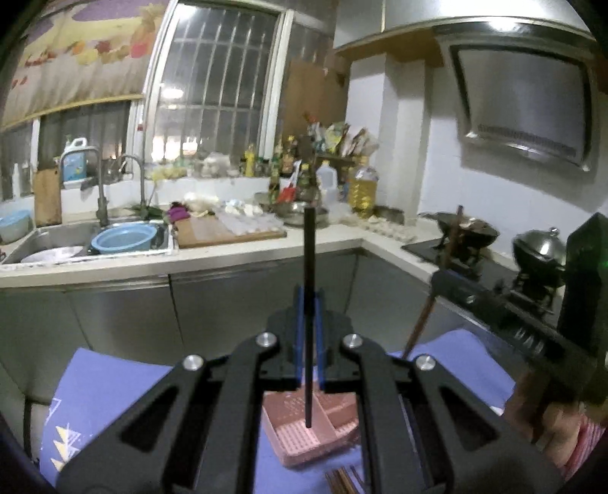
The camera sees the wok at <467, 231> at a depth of 713 mm.
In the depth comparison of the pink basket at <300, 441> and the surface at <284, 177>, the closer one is the pink basket at <300, 441>.
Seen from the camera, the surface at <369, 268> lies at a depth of 943 mm.
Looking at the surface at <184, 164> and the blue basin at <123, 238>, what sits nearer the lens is the blue basin at <123, 238>.
